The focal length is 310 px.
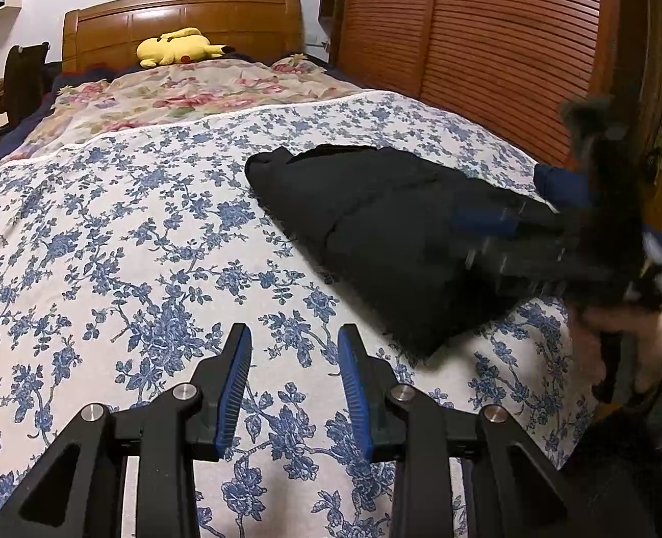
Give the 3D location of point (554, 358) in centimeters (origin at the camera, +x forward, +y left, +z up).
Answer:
(23.4, -21.2, -8.4)

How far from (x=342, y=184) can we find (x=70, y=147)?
2.116 ft

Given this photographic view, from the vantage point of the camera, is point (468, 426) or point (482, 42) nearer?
point (468, 426)

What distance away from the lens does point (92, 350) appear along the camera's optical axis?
0.187 metres

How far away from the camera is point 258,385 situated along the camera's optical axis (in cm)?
19.9

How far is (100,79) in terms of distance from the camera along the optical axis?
99.5 centimetres

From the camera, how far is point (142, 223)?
1.041 ft

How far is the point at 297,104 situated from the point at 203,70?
30.40 inches

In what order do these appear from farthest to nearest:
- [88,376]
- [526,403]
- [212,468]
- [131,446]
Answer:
[526,403], [88,376], [212,468], [131,446]

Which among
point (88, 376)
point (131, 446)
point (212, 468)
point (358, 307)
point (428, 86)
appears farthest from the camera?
point (428, 86)

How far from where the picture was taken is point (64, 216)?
0.302 meters

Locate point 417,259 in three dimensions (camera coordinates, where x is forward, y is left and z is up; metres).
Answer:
(0.209, -0.059, 0.006)

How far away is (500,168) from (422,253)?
0.514 meters

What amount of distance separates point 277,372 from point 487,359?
0.169 metres

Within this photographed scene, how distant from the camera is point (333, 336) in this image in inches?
9.74

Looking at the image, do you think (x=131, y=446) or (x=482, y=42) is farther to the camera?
(x=482, y=42)

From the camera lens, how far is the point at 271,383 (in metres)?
0.202

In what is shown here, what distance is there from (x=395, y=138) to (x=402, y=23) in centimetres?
77.5

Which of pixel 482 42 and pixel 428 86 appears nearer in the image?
pixel 482 42

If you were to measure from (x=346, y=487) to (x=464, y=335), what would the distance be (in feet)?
0.518

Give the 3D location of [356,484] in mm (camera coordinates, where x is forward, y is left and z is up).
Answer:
(152, -18, -125)

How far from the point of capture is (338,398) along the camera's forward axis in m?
0.200

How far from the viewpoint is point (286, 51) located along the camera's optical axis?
1.517 m
